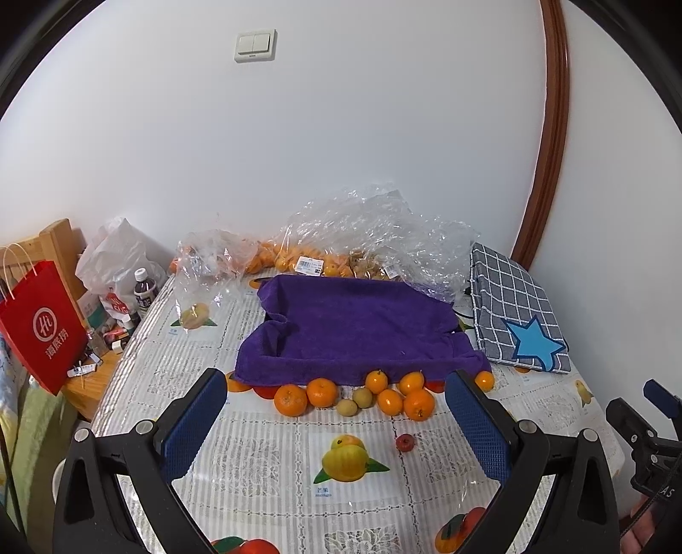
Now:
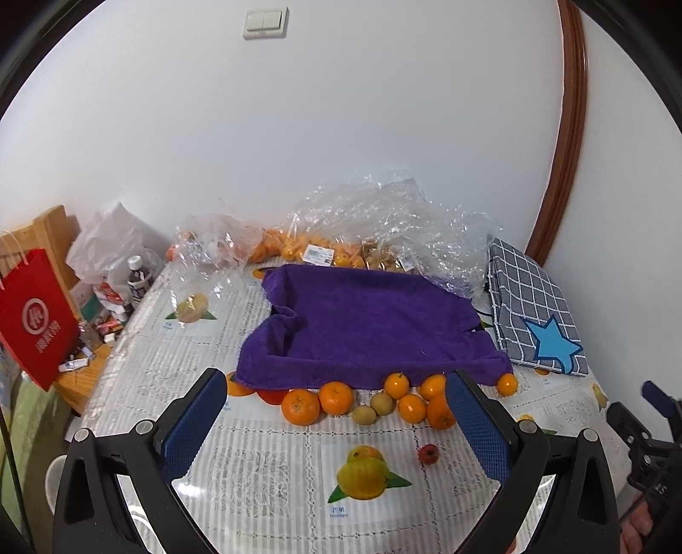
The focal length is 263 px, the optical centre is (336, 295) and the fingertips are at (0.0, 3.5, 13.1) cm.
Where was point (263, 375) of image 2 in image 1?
[258, 373]
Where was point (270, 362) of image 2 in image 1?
[264, 362]
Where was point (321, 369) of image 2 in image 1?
[309, 368]
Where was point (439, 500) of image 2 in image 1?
[415, 484]
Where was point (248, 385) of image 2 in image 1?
[245, 382]
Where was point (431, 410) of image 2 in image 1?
[407, 403]
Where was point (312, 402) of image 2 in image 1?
[300, 396]
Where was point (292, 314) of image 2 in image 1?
[284, 320]
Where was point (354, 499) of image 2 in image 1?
[337, 481]
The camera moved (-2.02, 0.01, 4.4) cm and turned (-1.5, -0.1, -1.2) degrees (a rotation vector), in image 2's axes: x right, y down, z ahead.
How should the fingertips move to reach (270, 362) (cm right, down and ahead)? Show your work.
Same point in image 1: (264, 362)
Lens distortion: small
Corrected for the turn = (264, 362) rotated by (1.5, 0.1, 1.2) degrees = (264, 353)
Disparity in y = 353 − 362 = -9 px, too small to triangulate
Depth ≈ 28.6 cm
Right of the camera ≈ -7.5 cm
Down from the camera ≈ 7.7 cm
Offset = (right, down, depth) − fingertips = (-7.5, 7.7, 28.6) − (0.0, 3.5, 13.1) = (-7.5, 4.2, 15.5) cm
Between the fingers? no
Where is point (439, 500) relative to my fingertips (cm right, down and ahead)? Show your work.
Same point in image 1: (415, 484)
Lens distortion: too large to triangulate
Depth ≈ 19.6 cm
Right of the camera ≈ 10.8 cm
Down from the camera ≈ 21.4 cm
Offset = (right, down, depth) − fingertips = (10.8, 21.4, 19.6) − (0.0, 3.5, 13.1) = (10.8, 17.9, 6.5) cm
Between the fingers? no
